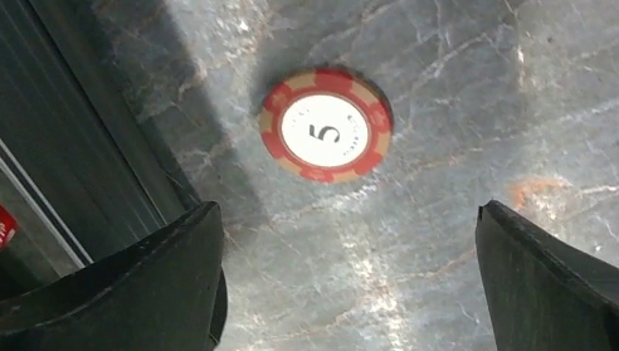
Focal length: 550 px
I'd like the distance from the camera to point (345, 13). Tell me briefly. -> Around 14.2 cm.
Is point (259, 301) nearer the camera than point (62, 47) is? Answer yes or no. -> no
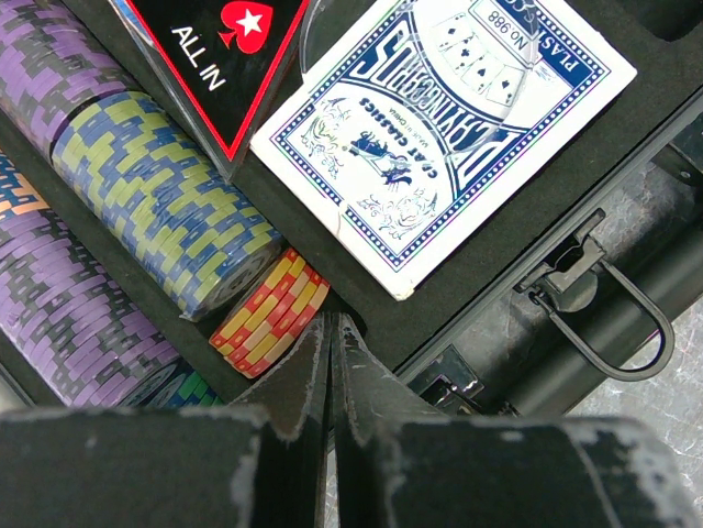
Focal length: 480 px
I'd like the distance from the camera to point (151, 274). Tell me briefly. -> Around 14.4 cm.
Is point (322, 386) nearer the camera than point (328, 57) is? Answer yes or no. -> yes
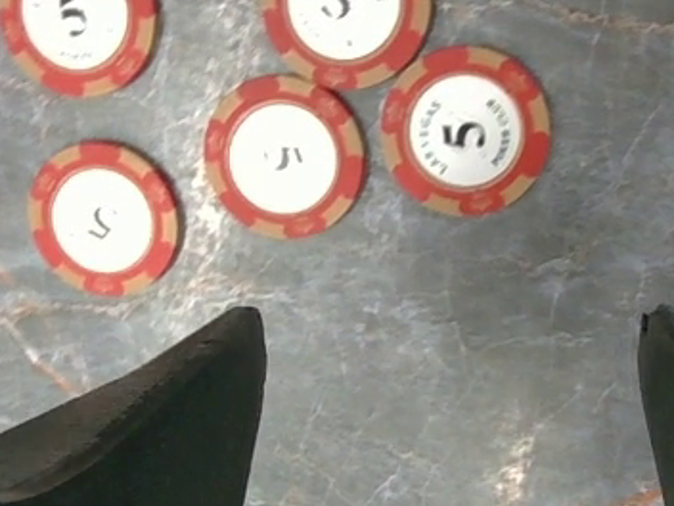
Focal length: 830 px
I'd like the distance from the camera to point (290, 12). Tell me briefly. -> Around 19.4 cm.
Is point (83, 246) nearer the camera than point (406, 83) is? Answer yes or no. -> no
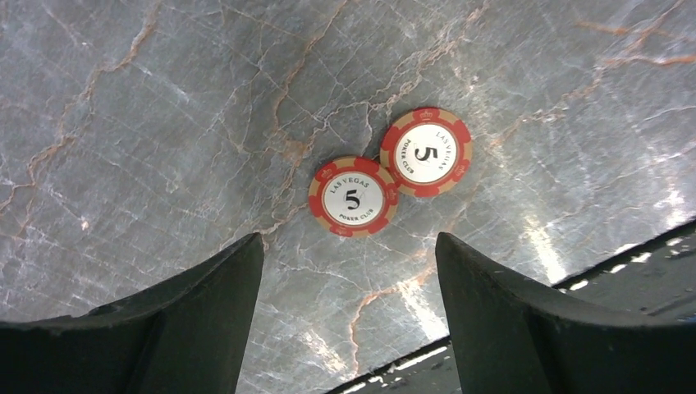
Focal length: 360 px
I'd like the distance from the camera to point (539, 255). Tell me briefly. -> Around 18.0 cm.
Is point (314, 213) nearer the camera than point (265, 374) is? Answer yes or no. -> yes
